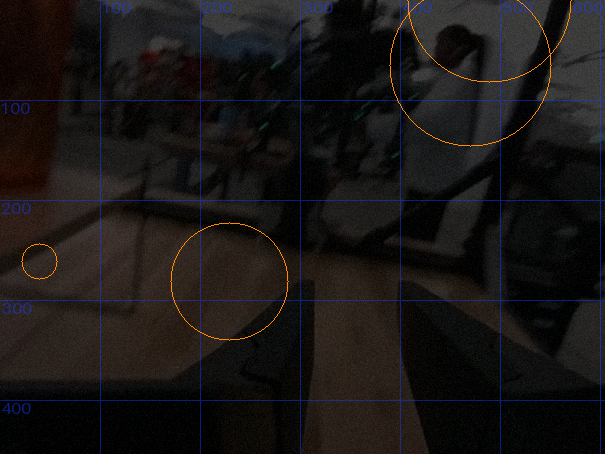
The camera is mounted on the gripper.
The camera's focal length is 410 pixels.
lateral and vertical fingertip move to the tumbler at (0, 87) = 238 mm to the left, then 53 mm up.
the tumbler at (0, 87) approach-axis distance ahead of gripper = 202 mm.
